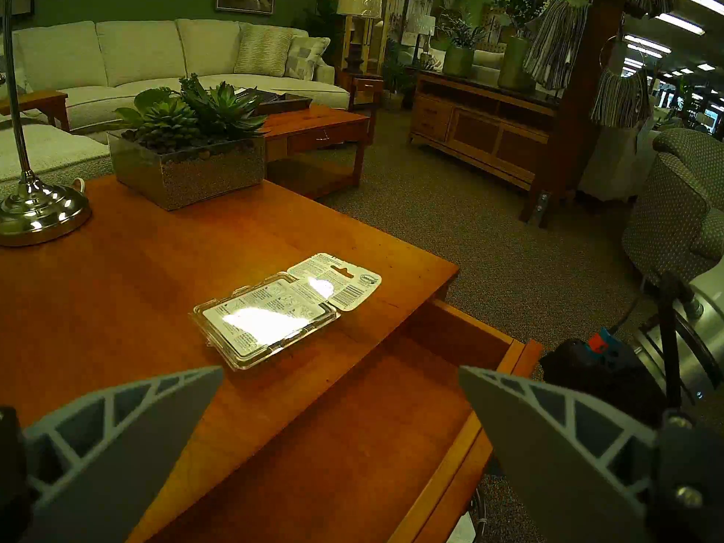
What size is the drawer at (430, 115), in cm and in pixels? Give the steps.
True size ≈ 31.0 cm
Edges: (425, 136), (435, 100)
Size in the image = √((435 - 425)² + (136 - 100)²) = 37 px
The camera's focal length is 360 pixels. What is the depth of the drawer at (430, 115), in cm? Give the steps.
Depth = focal length · true size / size in the image = 360 · 31.0 / 37 = 301.6 cm
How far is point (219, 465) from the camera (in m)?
0.237
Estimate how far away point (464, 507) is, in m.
0.254
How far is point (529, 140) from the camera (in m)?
2.351
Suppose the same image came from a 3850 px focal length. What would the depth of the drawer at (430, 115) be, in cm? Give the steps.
Depth = focal length · true size / size in the image = 3850 · 31.0 / 37 = 3225.7 cm
